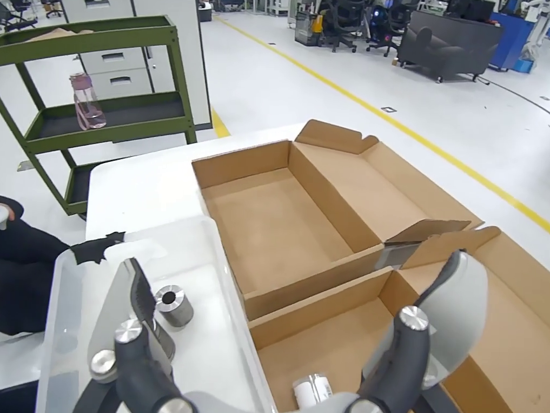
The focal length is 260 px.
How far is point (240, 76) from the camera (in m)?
2.634
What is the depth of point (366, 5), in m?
3.352
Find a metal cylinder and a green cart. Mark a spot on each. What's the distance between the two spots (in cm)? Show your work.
Metal cylinder: at (174, 304), depth ≈ 32.0 cm
Green cart: at (107, 37), depth ≈ 78.5 cm
Gap in the image plane ≈ 84.7 cm
Depth gap = 78.5 - 32.0 = 46.5 cm
Straight-line distance = sqrt(gap in the image plane^2 + depth gap^2) = sqrt(84.7^2 + 46.5^2) = 96.6 cm
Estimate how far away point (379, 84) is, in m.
2.559
